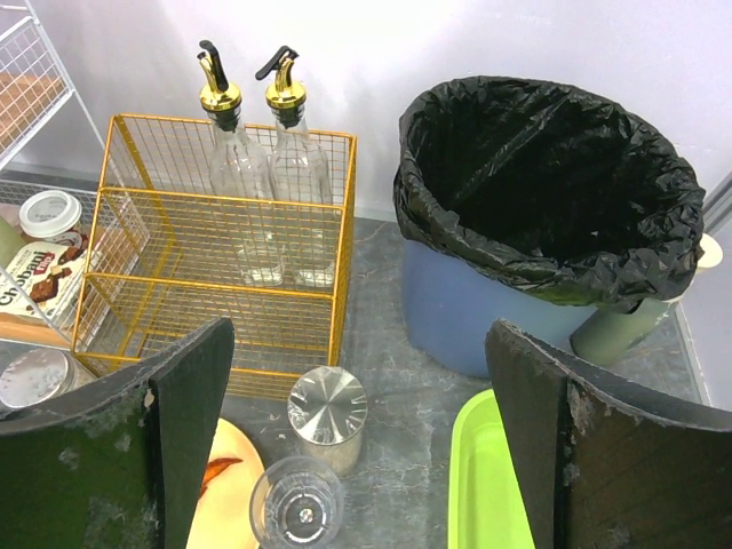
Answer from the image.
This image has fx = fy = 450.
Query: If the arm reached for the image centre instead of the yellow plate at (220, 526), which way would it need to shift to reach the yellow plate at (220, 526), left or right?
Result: Left.
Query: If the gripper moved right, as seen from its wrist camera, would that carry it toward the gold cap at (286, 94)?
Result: No.
